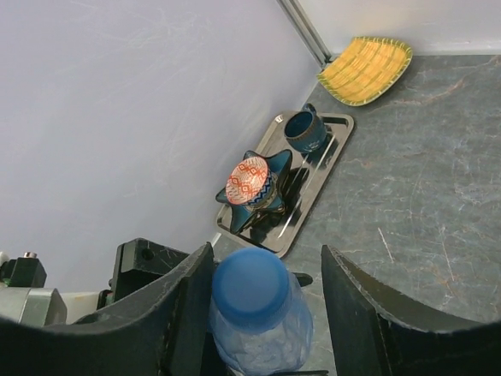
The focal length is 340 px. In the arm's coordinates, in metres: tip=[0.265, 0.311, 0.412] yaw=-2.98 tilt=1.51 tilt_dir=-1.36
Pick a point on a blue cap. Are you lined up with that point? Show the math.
Blue cap: at (251, 290)
Going straight down, the gripper lands at: (267, 252)
Error right in the image: about -0.008 m
Error up in the image: about -0.016 m
Image right, in the arm's axes = (cos(yaw), sin(yaw)) = (cos(-2.98), sin(-2.98)) = (-0.987, -0.161)
Image up, in the arm's axes = (-sin(yaw), cos(yaw)) = (0.161, -0.987)
Move = error right * image right + error up * image up = -0.008 * (-0.987, -0.161) + (-0.016) * (0.161, -0.987) = (0.005, 0.017) m
New position = tip + move = (0.265, 0.311) + (0.005, 0.017) = (0.270, 0.328) m
Distance to move = sqrt(0.005^2 + 0.017^2) = 0.018 m
Lined up (within 0.02 m)? 0.018 < 0.02, so yes
